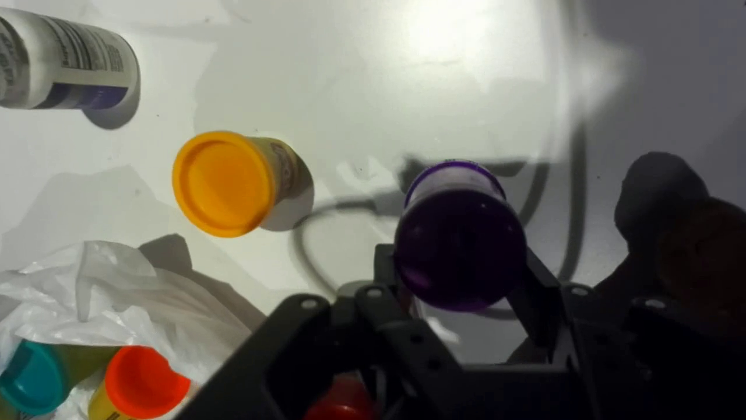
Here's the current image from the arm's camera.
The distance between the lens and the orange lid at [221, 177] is 20cm.
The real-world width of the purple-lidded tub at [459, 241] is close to 4cm.
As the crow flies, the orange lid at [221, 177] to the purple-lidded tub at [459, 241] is 12cm.
